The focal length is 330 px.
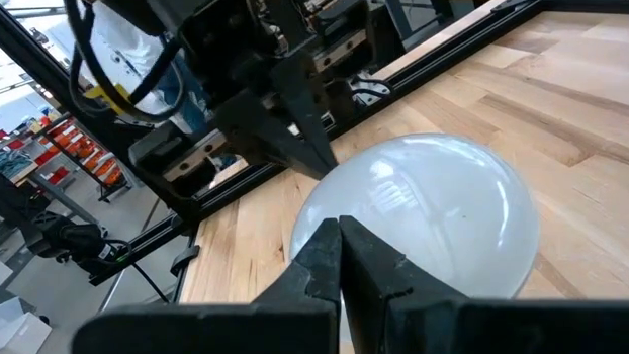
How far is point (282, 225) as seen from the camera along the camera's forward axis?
0.483 m

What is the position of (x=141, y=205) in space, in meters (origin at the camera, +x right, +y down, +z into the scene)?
(-1.671, 0.277, 3.149)

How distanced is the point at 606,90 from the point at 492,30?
0.262m

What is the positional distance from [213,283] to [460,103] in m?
0.435

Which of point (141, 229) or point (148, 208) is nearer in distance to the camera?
point (141, 229)

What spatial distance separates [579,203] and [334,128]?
0.393 meters

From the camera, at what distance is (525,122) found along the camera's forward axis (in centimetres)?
37.4

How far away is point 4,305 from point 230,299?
3.286 m

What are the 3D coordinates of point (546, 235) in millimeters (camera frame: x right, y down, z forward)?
(187, 47, 266)

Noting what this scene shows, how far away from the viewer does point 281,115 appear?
210 mm

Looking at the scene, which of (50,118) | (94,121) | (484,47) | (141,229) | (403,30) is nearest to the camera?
(94,121)

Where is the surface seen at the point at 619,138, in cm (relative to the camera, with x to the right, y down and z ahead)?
(27.3, -3.5, 29.6)

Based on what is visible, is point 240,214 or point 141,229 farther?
point 141,229

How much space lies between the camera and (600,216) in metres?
0.254

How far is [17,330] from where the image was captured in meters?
2.271

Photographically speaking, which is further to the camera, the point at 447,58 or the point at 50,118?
the point at 50,118

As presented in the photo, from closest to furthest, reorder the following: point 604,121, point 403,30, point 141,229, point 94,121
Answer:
point 604,121 → point 94,121 → point 141,229 → point 403,30

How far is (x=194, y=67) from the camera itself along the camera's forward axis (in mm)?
200

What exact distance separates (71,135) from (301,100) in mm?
4336

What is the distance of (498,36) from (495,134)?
0.895 feet

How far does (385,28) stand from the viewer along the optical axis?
8.127 ft

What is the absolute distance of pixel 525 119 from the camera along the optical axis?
378mm

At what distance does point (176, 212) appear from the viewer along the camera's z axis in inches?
24.70
